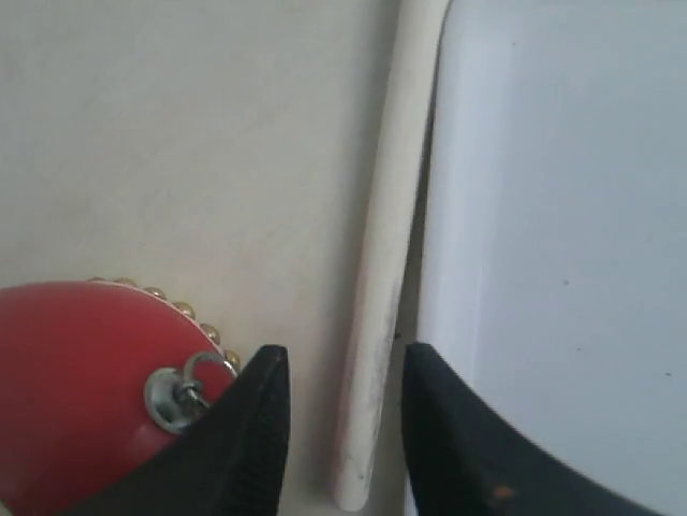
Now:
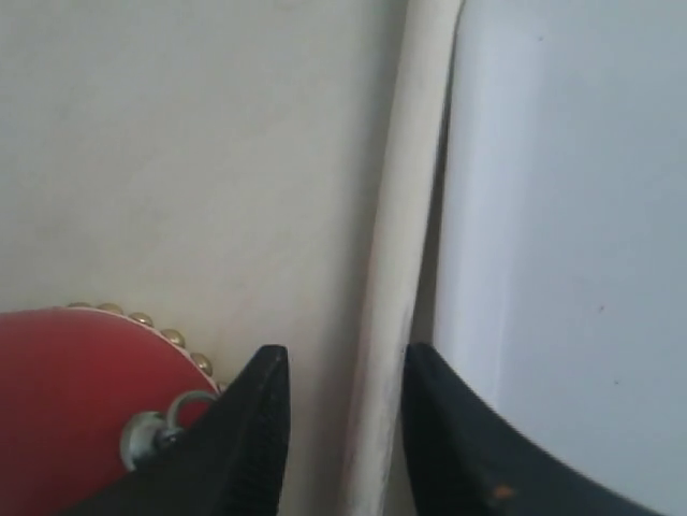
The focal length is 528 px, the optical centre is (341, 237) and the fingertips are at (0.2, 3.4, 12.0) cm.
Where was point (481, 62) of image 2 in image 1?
[463, 64]
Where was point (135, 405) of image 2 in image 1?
[155, 364]
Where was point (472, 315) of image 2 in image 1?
[452, 300]
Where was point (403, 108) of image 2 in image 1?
[393, 105]
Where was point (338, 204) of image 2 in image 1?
[334, 192]
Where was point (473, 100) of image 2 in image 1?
[456, 99]
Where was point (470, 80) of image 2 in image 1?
[453, 80]
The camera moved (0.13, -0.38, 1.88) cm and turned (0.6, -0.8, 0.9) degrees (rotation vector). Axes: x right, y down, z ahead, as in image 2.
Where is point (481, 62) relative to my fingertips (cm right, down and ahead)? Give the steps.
Match in image 1: (463, 64)
Lens distortion: small
With the camera's turn undone = (463, 64) rotated by (-0.6, 0.8, -0.9) degrees = (468, 68)
Shift in x = 468 - 481 = -13 px
Pixels from centre = 468 - 341 = 127 px
Depth = (focal length * move right - pixels from centre * move ahead) / shift = (528 * 0.13 - 127 * 1.88) / (-13) = (68.64 - 238.76) / (-13) = -170.12 / (-13) = 13.1 cm
Right of the camera = (x - centre x) * depth / focal length = (481 - 341) * 13.1 / 528 = 3.5 cm
Down from the camera = (y - centre y) * depth / focal length = (62 - 237) * 13.1 / 528 = -4.3 cm
Offset = (right, down, depth) - fingertips = (3.5, -4.3, 13.1) - (0.2, 3.4, 12.0) = (3.3, -7.7, 1.1) cm
Between the fingers? no
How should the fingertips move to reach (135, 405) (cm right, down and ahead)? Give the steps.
Match in image 1: (155, 364)
Lens distortion: small
With the camera's turn undone = (155, 364) rotated by (-0.6, 0.8, -0.9) degrees = (165, 372)
Shift in y = 372 - 405 = -33 px
Pixels from centre = 372 - 237 = 135 px
Depth = (focal length * move down - pixels from centre * move ahead) / shift = (528 * (-0.38) - 135 * 1.88) / (-33) = (-200.64 - 253.8) / (-33) = -454.44 / (-33) = 13.8 cm
Right of the camera = (x - centre x) * depth / focal length = (135 - 341) * 13.8 / 528 = -5.4 cm
Down from the camera = (y - centre y) * depth / focal length = (405 - 237) * 13.8 / 528 = 4.4 cm
Offset = (right, down, depth) - fingertips = (-5.4, 4.4, 13.8) - (0.2, 3.4, 12.0) = (-5.6, 1.0, 1.8) cm
Between the fingers? no
